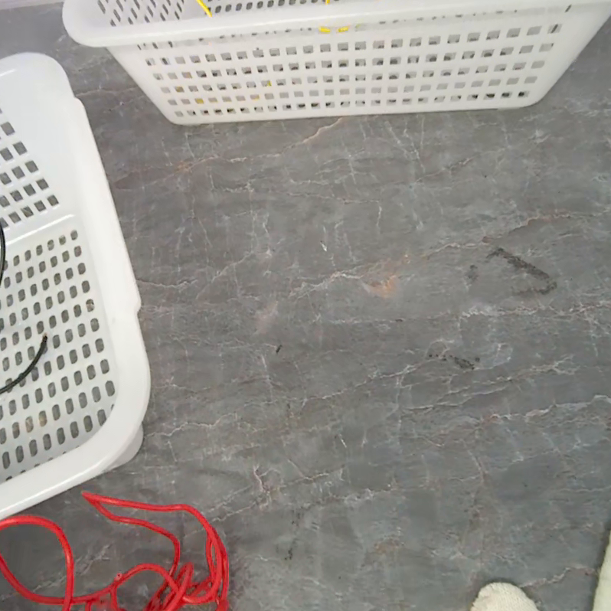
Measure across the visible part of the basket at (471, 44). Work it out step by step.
Real size: about 31.5 cm
Opposite edges: (63, 16), (609, 16)
Size in the image = 609 - 63 = 546 px
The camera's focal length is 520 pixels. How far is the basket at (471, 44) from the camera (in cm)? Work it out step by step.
Distance from the camera = focal length * real size / size in the image = 520 * 31.5 / 546 = 30.0 cm
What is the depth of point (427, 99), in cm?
35.2
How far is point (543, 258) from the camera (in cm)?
31.5
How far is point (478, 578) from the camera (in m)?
0.26
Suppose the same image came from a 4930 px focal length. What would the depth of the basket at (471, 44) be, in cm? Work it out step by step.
Distance from the camera = focal length * real size / size in the image = 4930 * 31.5 / 546 = 284.4 cm
